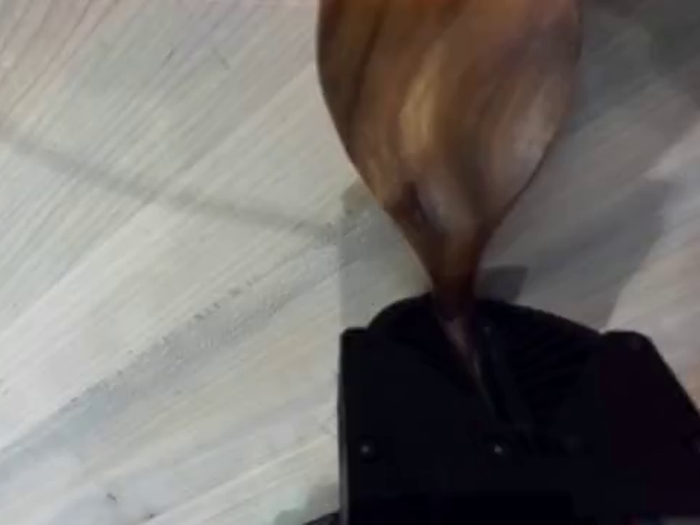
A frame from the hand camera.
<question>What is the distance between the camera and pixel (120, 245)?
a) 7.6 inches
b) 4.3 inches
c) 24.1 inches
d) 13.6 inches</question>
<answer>a) 7.6 inches</answer>
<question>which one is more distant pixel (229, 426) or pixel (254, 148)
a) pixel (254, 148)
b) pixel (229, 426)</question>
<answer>b) pixel (229, 426)</answer>
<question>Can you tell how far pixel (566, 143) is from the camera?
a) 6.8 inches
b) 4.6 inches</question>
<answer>a) 6.8 inches</answer>
